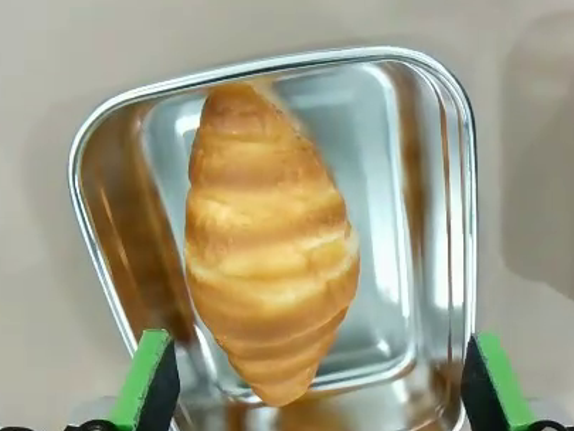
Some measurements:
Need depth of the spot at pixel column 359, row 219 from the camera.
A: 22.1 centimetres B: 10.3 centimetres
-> A
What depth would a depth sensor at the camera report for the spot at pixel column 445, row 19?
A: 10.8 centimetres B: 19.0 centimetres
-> B
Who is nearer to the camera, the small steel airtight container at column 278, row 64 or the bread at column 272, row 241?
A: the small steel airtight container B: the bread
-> A
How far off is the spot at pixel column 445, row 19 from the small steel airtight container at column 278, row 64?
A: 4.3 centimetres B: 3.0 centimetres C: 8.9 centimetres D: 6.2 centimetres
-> C
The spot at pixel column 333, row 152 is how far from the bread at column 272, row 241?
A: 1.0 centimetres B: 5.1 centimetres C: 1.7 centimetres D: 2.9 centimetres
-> B
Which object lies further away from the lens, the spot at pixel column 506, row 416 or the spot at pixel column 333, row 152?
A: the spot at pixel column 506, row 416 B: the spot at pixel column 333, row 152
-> B
